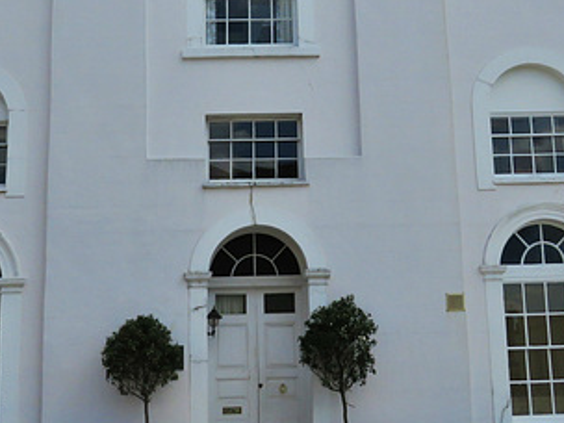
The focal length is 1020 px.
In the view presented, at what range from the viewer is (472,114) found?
13.4 m

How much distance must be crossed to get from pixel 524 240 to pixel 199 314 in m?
4.34

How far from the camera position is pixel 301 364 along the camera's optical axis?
41.8ft

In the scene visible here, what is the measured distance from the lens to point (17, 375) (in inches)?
498

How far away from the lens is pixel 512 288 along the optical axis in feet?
43.7

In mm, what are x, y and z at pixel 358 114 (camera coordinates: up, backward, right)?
(1272, -13244, 1003)

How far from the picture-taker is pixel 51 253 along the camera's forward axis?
12.7 m

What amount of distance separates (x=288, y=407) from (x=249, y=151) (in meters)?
3.27

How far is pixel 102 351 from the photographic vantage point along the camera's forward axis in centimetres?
1235

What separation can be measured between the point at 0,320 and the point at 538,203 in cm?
700

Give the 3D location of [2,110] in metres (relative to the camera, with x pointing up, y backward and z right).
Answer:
(1.33, -13.29, -3.68)

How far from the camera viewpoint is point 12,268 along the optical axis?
42.1 ft

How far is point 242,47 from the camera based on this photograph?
43.7ft

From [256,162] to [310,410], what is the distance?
318cm

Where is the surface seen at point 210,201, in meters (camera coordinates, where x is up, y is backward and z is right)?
(0.13, -12.88, -0.90)

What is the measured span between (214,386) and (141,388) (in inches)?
47.4

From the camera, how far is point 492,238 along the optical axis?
519 inches

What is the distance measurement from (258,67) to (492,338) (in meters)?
4.56
